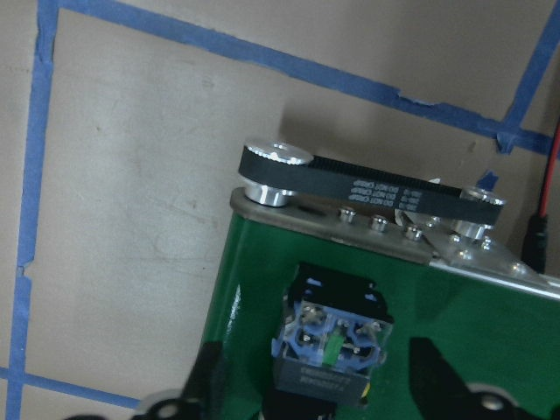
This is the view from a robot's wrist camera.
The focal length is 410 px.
between the point at (194, 100) and the point at (512, 351) which is further from camera the point at (194, 100)
distance the point at (87, 327) and the point at (476, 16)
In m, please. 0.282 m
Looking at this photo, what's the depth of the point at (476, 16) (m)? 0.195 m
is the point at (87, 327) nearer to camera compared to the point at (508, 171) no
